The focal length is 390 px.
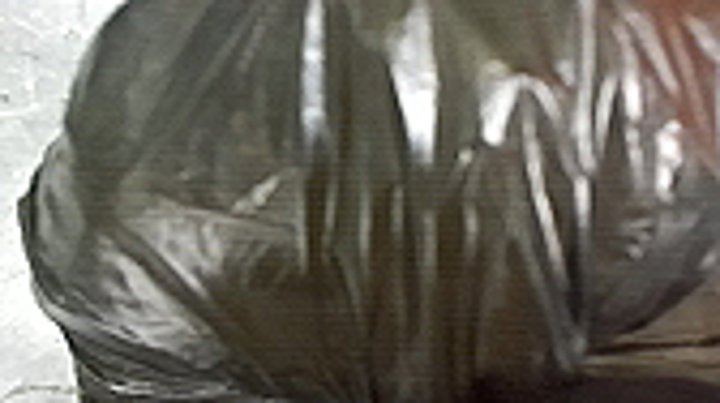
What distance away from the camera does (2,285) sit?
0.165 metres

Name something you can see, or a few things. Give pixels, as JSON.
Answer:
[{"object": "trash bag", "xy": [353, 216]}]
